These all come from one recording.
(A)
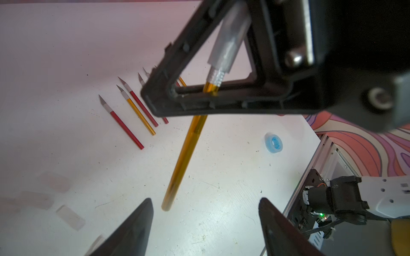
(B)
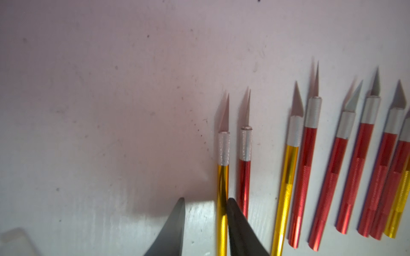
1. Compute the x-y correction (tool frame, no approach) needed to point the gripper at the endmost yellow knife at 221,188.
Right by 0.011 meters, then up by 0.007 meters.
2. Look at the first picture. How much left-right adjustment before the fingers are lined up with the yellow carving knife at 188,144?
Left by 0.011 meters.
